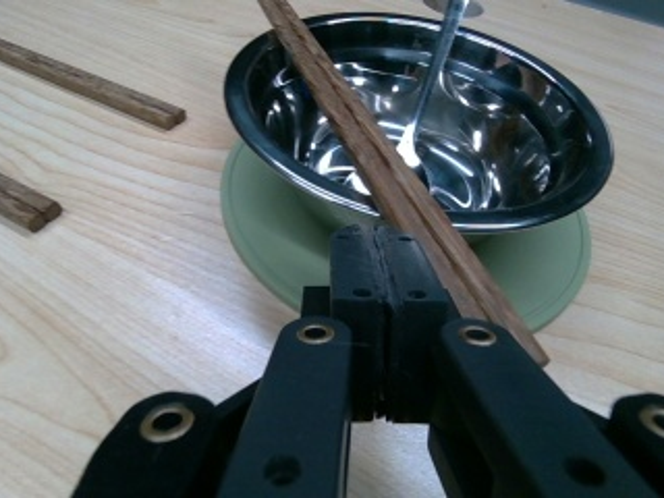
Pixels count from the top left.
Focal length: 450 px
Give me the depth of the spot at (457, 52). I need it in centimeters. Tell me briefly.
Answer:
Measured from the camera, the spot at (457, 52) is 20.4 cm away.
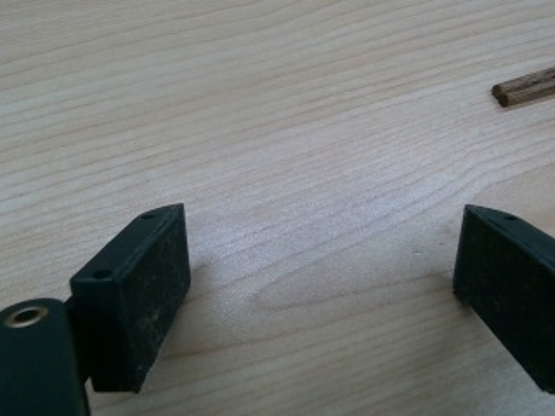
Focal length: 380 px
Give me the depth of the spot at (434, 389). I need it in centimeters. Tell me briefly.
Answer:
Measured from the camera, the spot at (434, 389) is 9.3 cm away.
